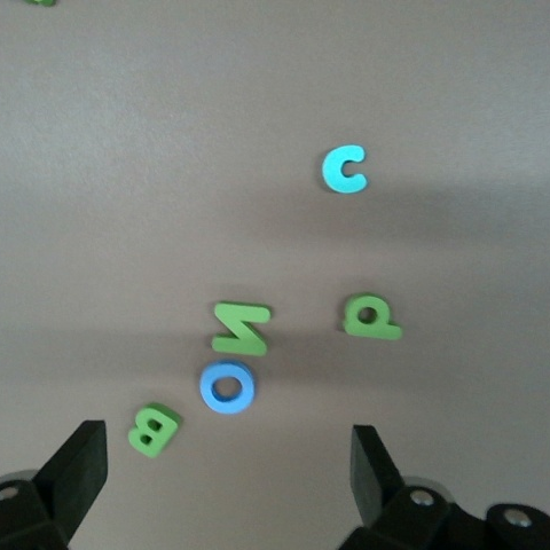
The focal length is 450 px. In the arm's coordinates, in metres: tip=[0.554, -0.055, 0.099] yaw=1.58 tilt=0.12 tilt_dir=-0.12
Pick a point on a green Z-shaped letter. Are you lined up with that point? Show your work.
Green Z-shaped letter: pixel (246, 343)
Where the gripper would land: (241, 351)
Error right in the picture ≈ 0.003 m
Error up in the picture ≈ 0.005 m
Picture right, in the arm's axes = (cos(yaw), sin(yaw)) = (cos(1.58), sin(1.58)) = (-0.009, 1.000)
Picture up, in the arm's axes = (-sin(yaw), cos(yaw)) = (-1.000, -0.009)
Move = error right × picture right + error up × picture up = 0.003 × (-0.009, 1.000) + 0.005 × (-1.000, -0.009) = (-0.005, 0.003) m
Target = tip + move = (0.554, -0.055) + (-0.005, 0.003) = (0.549, -0.052) m
Distance to move = √((-0.005)² + 0.003²) = 0.006 m
Lined up (within 0.02 m)? 0.006 < 0.02, so yes
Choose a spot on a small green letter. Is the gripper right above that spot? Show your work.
Small green letter: pixel (157, 423)
Where the gripper would land: (241, 351)
Error right in the picture ≈ -0.055 m
Error up in the picture ≈ -0.050 m
Picture right, in the arm's axes = (cos(yaw), sin(yaw)) = (cos(1.58), sin(1.58)) = (-0.009, 1.000)
Picture up, in the arm's axes = (-sin(yaw), cos(yaw)) = (-1.000, -0.009)
Move = error right × picture right + error up × picture up = -0.055 × (-0.009, 1.000) + (-0.050) × (-1.000, -0.009) = (0.050, -0.055) m
Target = tip + move = (0.554, -0.055) + (0.050, -0.055) = (0.604, -0.110) m
Distance to move = √(0.050² + (-0.055)²) = 0.074 m
Lined up (within 0.02 m)? 0.074 ≥ 0.02, so no
